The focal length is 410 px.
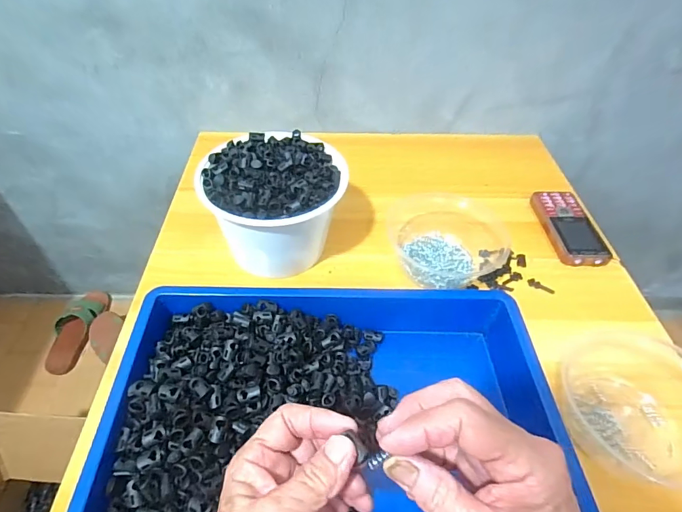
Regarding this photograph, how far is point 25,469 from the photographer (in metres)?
0.69

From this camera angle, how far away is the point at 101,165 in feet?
2.48

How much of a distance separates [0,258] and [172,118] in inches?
27.41

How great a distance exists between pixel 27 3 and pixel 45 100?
151 mm

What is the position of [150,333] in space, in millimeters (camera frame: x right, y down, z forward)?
(-184, 74, 380)

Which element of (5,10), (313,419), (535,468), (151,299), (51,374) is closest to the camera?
(535,468)

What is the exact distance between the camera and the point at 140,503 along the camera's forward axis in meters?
0.29

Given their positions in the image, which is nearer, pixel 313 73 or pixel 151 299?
pixel 151 299

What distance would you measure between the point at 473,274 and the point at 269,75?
1.444 feet

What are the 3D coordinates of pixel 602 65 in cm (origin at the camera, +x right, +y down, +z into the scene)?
(39.8, -29.2, 67.1)

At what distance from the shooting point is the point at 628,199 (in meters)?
0.90

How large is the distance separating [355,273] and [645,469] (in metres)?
0.32

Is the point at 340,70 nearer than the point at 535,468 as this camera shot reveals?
No

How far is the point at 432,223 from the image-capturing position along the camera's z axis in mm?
574

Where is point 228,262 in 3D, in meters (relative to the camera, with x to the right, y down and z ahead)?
(-0.152, 0.009, 0.537)

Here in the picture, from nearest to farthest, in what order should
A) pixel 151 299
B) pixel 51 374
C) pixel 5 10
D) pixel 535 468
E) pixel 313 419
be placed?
pixel 535 468 → pixel 313 419 → pixel 151 299 → pixel 5 10 → pixel 51 374

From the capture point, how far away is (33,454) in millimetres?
709

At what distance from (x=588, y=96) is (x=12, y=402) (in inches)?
52.44

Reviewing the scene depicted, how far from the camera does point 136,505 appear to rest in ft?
0.95

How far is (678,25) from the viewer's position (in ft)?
2.11

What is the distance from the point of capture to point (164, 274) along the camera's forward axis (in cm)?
49.9

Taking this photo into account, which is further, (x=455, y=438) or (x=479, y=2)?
(x=479, y=2)

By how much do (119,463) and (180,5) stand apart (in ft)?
1.93
